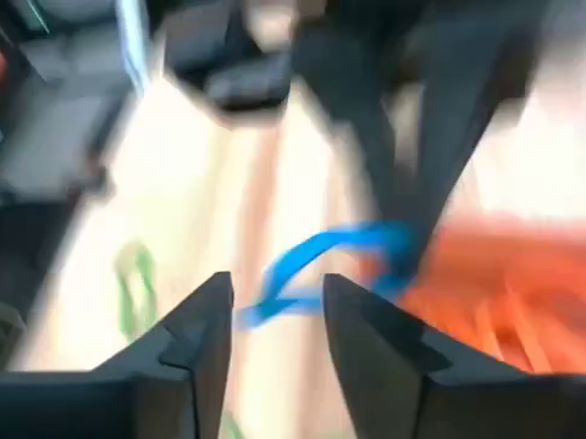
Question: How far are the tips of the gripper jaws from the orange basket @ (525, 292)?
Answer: ~5.9 in

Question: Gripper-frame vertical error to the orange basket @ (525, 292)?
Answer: down 1.7 in

